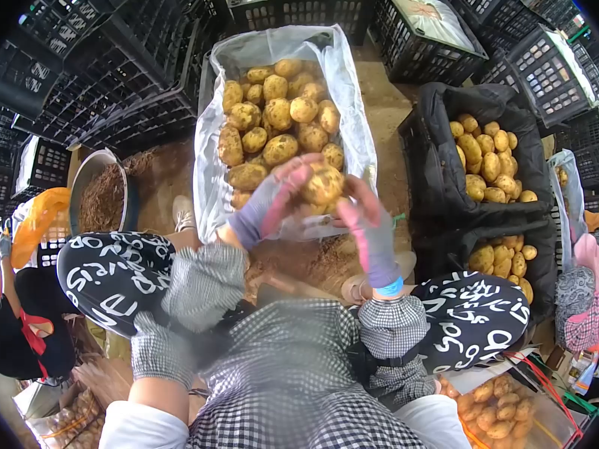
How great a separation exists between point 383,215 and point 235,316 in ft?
0.987

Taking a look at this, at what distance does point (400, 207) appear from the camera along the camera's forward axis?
70.9cm

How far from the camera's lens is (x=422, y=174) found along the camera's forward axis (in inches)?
22.01

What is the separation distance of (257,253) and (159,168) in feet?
1.671

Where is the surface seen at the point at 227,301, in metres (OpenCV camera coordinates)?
(-0.101, 0.107, 0.299)

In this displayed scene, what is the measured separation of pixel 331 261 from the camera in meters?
0.698

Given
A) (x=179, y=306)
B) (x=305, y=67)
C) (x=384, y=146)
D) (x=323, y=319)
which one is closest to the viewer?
(x=179, y=306)

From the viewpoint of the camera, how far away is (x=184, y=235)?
0.589 metres

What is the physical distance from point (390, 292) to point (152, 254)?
1.418 ft

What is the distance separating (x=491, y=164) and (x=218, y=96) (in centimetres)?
75.8

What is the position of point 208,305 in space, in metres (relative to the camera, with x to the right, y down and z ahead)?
(-0.118, 0.104, 0.269)

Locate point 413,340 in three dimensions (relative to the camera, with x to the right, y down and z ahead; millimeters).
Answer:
(171, 174, 285)

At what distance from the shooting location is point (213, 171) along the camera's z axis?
470 millimetres

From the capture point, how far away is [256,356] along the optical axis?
327 mm

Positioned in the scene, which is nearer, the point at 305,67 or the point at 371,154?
the point at 371,154

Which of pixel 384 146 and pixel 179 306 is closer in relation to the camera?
pixel 179 306

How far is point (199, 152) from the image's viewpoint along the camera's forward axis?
0.427m

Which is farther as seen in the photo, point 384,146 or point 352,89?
point 384,146

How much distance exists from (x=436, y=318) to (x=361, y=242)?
208 mm

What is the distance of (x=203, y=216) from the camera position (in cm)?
41.9

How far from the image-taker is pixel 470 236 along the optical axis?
409mm

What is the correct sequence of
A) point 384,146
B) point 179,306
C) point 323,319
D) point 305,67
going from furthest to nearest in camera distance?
point 384,146 > point 305,67 > point 323,319 > point 179,306

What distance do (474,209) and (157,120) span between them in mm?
910
